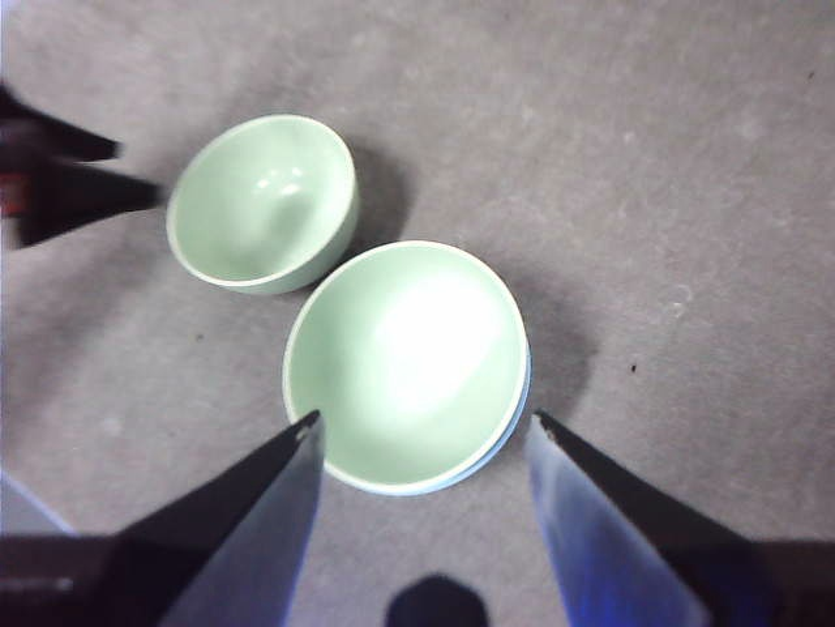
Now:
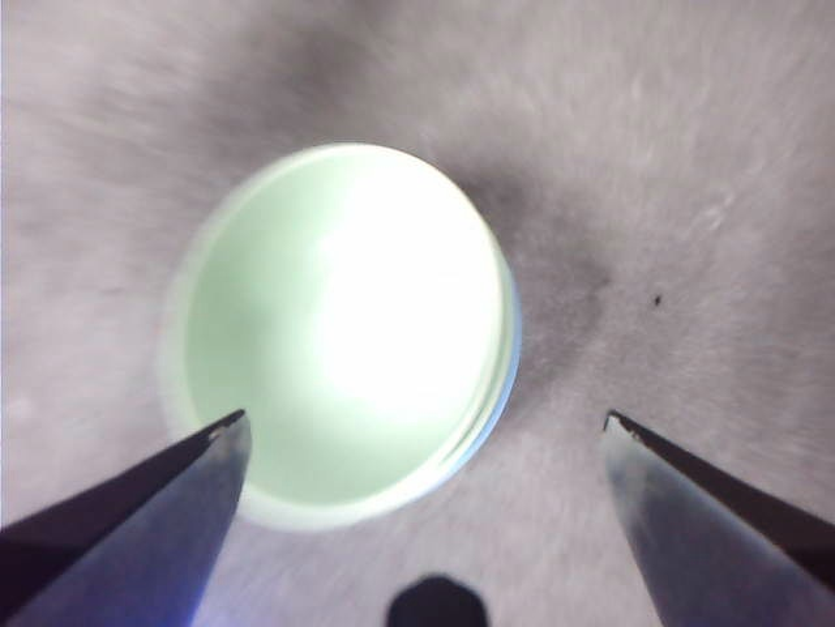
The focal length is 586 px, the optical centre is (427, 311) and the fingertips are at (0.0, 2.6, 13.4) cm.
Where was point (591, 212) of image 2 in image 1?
[585, 298]
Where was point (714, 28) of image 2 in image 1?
[682, 169]
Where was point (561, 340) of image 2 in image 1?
[559, 393]
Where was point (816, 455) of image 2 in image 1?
[749, 490]
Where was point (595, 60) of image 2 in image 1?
[591, 188]
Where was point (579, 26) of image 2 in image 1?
[580, 162]
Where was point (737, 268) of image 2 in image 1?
[694, 347]
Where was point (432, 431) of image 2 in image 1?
[457, 449]
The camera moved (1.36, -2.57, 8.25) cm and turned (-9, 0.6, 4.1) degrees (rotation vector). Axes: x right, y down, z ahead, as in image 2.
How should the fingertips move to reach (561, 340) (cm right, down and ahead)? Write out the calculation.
Match in image 1: (559, 393)
Lens distortion: small
Corrected for the turn = (559, 393) rotated by (9, -0.6, -4.1) degrees = (554, 291)
Disparity in y = 291 - 340 = -49 px
Pixels from centre = 291 - 311 = -20 px
Depth = (focal length * move down - pixels from centre * move ahead) / disparity = (586 * (-2.57) - (-20) * 8.25) / (-49) = (-1506.02 - (-165)) / (-49) = -1341.02 / (-49) = 27.4 cm
Right of the camera = (x - centre x) * depth / focal length = (561 - 427) * 27.4 / 586 = 6.3 cm
Down from the camera = (y - centre y) * depth / focal length = (340 - 311) * 27.4 / 586 = 1.4 cm
Offset = (right, down, depth) - fingertips = (6.3, 1.4, 27.4) - (0.0, 2.6, 13.4) = (6.3, -1.2, 14.0) cm
Is that point where the fingertips would close? no
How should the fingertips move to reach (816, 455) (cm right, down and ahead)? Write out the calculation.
Match in image 1: (749, 490)
Lens distortion: small
Corrected for the turn = (749, 490) rotated by (9, -0.6, -4.1) degrees = (739, 371)
Disparity in y = 371 - 455 = -84 px
Pixels from centre = 371 - 311 = 60 px
Depth = (focal length * move down - pixels from centre * move ahead) / disparity = (586 * (-2.57) - 60 * 8.25) / (-84) = (-1506.02 - 495) / (-84) = -2001.02 / (-84) = 23.8 cm
Right of the camera ~ 15.6 cm
Down from the camera ~ 5.8 cm
Offset = (right, down, depth) - fingertips = (15.6, 5.8, 23.8) - (0.0, 2.6, 13.4) = (15.6, 3.2, 10.4) cm
Is that point where the fingertips would close? no
